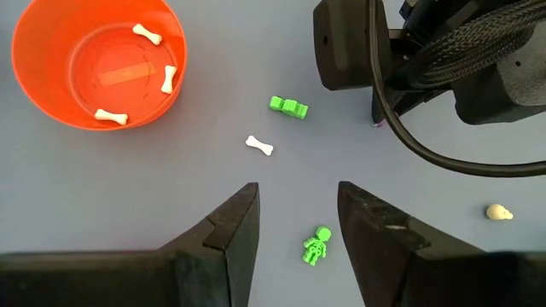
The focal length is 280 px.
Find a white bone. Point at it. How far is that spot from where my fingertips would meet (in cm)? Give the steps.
Where the fingertips would meet: at (298, 199), depth ~ 10.9 cm
White bone: at (258, 145), depth ~ 25.4 cm
Ahead = object depth - fingertip depth = 25.4 - 10.9 = 14.5 cm
Right of the fingertips ~ -2.3 cm
Down from the fingertips ~ -2.5 cm
Straight-line distance = sqrt(ahead**2 + right**2 + down**2) = sqrt(14.5**2 + (-2.3)**2 + (-2.5)**2) = 14.9 cm
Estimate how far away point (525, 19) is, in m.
0.115
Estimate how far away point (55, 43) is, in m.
0.218
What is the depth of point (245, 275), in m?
0.080
